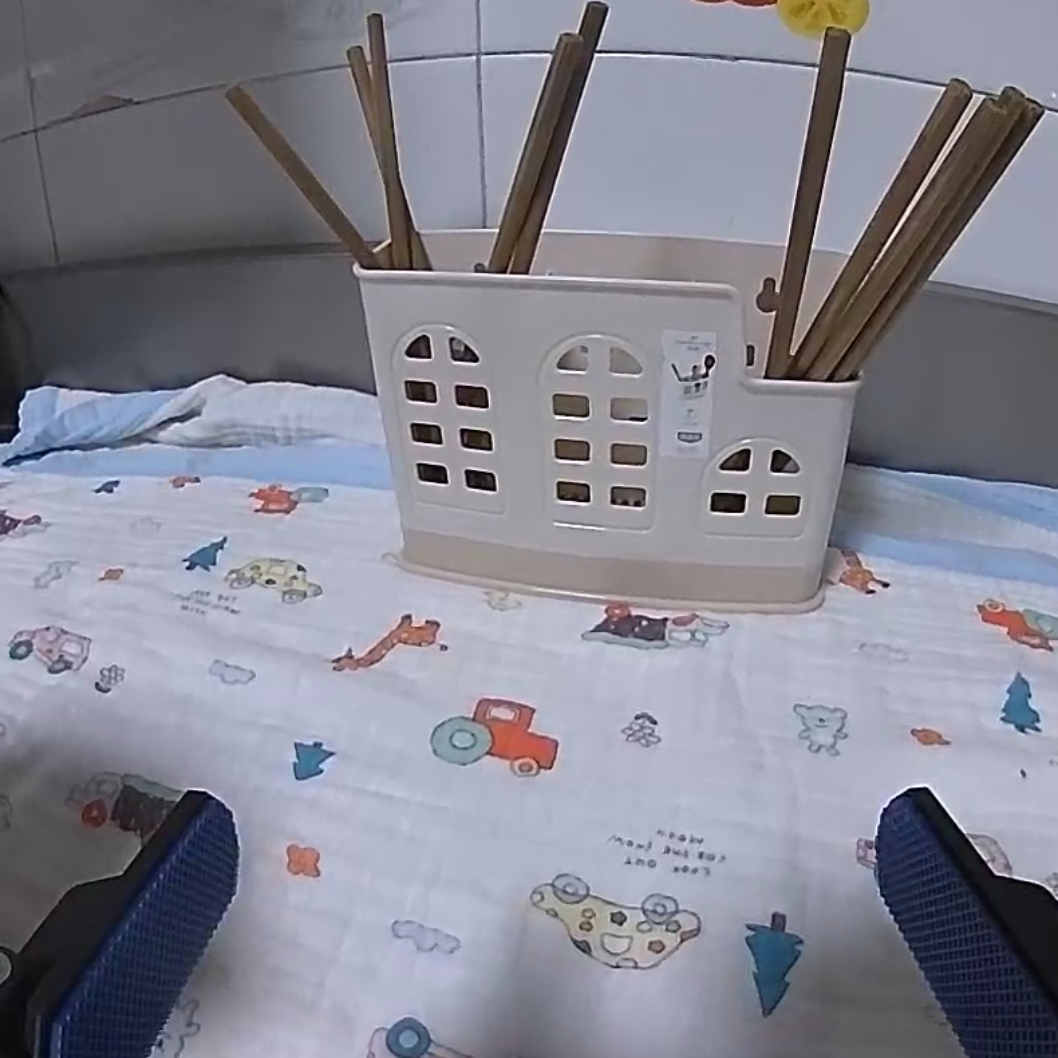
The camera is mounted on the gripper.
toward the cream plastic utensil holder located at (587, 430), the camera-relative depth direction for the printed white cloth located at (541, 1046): farther
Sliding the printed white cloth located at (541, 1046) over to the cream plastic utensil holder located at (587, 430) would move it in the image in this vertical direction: up.
